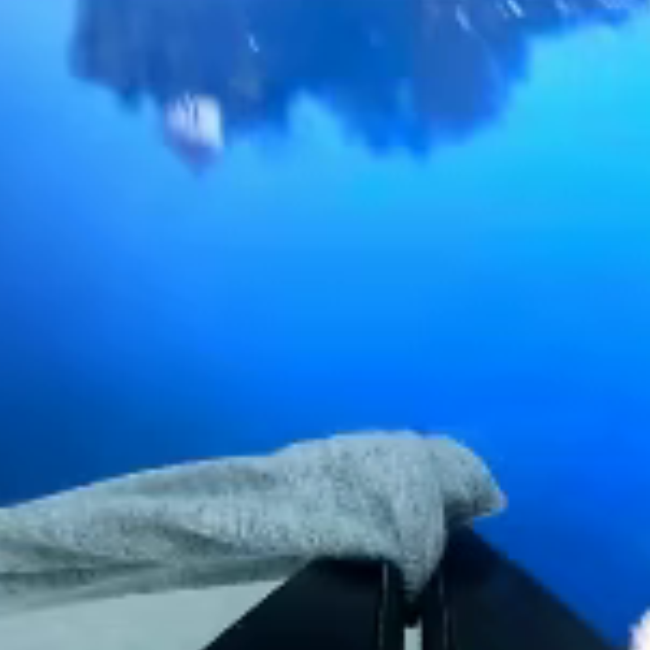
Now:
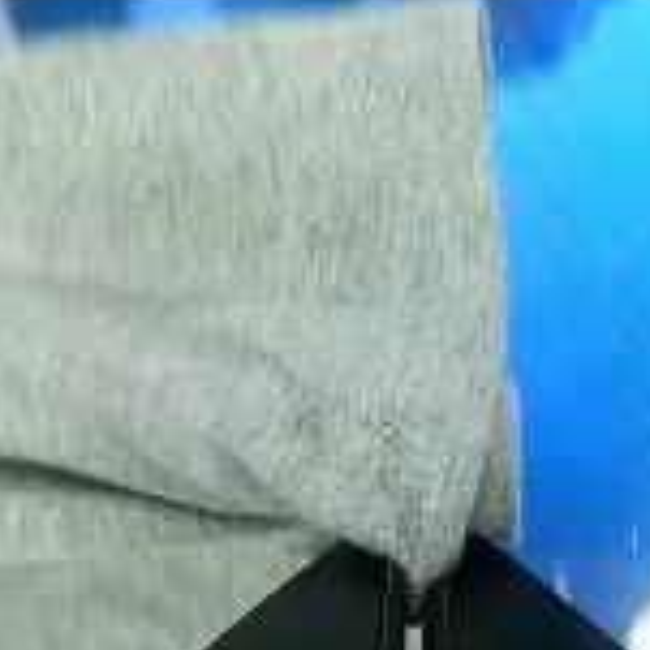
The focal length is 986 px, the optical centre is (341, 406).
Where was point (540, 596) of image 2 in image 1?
on the gripper
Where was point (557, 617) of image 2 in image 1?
on the gripper
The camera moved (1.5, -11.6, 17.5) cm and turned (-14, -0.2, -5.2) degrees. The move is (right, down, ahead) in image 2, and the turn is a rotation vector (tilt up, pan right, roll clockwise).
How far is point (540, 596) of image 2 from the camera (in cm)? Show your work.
Same point in image 1: it moves with the camera, so can't triangulate
Estimated depth ≈ 13.4 cm
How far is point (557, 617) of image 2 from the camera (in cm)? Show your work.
Same point in image 1: it moves with the camera, so can't triangulate
Estimated depth ≈ 12.6 cm
